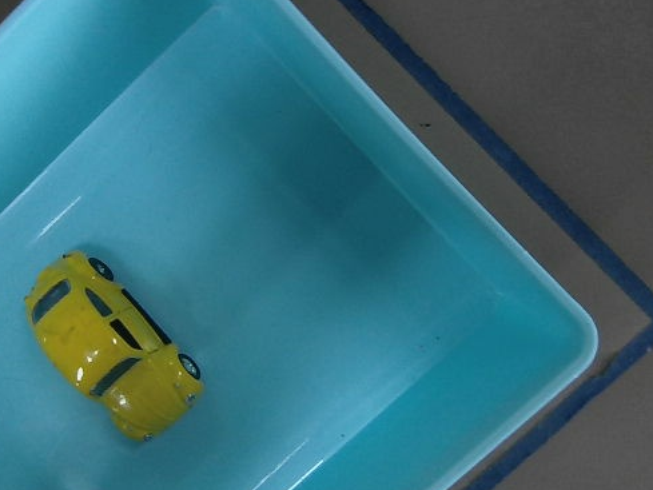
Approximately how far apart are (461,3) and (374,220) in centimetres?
12.4

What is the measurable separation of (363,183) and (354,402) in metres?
0.117

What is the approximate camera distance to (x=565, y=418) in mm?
331

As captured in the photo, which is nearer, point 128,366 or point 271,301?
point 128,366

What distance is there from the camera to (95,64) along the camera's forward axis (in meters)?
0.298

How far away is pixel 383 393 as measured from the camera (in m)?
0.331

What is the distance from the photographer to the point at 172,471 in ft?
1.107

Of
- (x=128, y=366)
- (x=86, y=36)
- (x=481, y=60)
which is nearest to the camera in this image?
(x=86, y=36)

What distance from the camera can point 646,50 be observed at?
12.64 inches

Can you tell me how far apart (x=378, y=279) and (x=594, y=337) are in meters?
0.126

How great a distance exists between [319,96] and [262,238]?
3.20 inches

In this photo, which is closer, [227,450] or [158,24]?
[158,24]

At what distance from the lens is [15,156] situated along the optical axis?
30.6cm

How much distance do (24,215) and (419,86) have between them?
228 millimetres

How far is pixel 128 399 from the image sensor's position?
308 mm

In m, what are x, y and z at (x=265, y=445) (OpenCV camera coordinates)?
(-0.033, 0.108, 0.334)

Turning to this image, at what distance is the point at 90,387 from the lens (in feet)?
0.992

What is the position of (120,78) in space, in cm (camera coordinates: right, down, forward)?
(-11.0, -8.9, 32.3)

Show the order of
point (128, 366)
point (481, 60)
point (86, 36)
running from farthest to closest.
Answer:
point (481, 60), point (128, 366), point (86, 36)

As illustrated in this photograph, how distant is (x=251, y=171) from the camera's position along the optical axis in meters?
0.331

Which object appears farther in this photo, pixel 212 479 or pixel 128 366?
pixel 212 479

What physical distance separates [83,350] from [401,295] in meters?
0.162

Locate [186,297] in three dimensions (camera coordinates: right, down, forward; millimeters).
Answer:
(-76, 28, 335)
